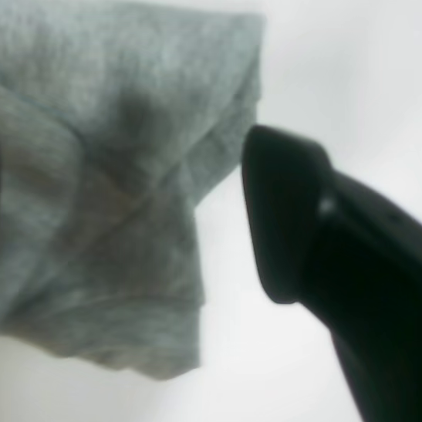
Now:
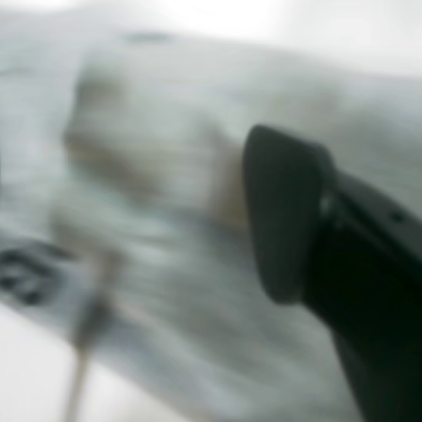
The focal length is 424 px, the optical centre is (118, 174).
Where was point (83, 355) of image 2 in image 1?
out of view
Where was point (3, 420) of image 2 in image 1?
out of view
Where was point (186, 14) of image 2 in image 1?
out of view
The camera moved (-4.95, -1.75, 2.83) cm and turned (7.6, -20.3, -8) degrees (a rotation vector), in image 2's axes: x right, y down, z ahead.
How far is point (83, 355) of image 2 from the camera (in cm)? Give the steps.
In image 1: out of view, so can't triangulate
Depth by eye ≈ 19.9 cm
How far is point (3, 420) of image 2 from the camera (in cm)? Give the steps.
In image 1: out of view, so can't triangulate
Depth by eye ≈ 21.2 cm
